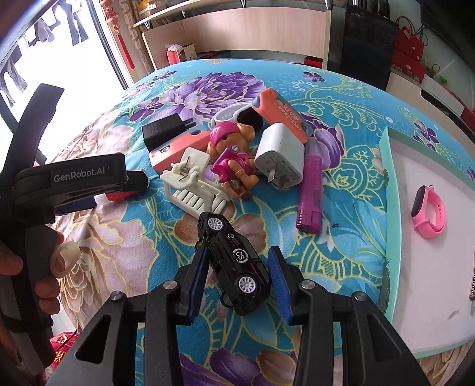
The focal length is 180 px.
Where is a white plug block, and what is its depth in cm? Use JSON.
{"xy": [282, 157], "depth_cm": 13.2}
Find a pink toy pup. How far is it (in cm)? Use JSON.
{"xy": [232, 154], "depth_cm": 14.0}
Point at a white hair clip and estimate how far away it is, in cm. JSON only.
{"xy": [193, 184], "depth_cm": 12.1}
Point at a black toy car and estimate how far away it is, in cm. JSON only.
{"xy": [237, 267], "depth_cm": 10.1}
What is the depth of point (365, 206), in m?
0.137
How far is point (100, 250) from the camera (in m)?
0.146
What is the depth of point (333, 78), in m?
0.253
